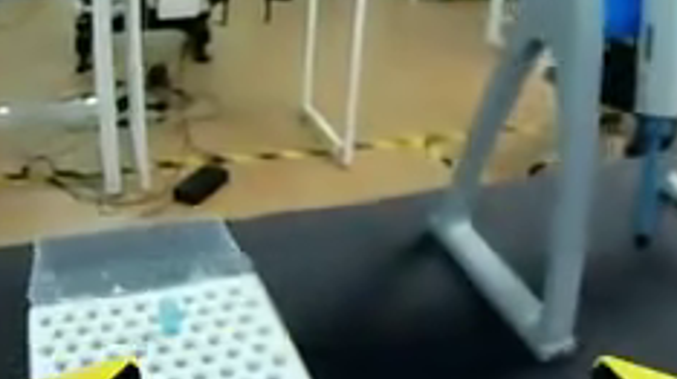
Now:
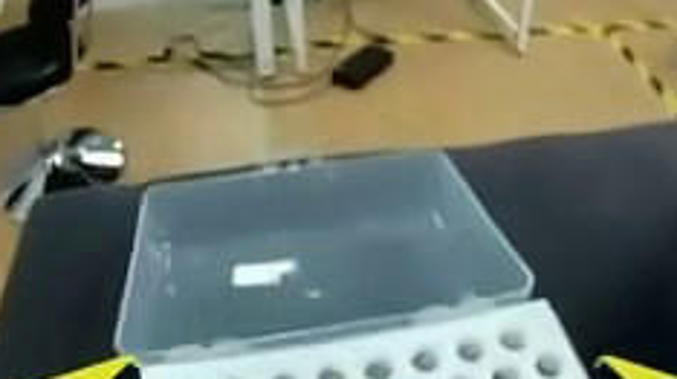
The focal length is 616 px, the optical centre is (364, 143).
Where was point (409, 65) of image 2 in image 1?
[243, 181]
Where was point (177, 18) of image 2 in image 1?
[33, 139]
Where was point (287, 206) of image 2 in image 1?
[122, 250]
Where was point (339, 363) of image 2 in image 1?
[144, 305]
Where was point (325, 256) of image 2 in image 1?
[144, 277]
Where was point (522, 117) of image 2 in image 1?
hidden
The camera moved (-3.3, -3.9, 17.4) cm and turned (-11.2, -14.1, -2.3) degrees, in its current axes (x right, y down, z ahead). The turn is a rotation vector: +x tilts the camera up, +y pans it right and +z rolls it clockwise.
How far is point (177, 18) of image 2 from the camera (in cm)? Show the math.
Match in image 1: (33, 139)
Lens distortion: too large to triangulate
Estimated depth ~ 216.2 cm
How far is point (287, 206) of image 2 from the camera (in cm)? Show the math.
Match in image 1: (122, 250)
Lens distortion: too large to triangulate
Estimated depth ~ 26.0 cm
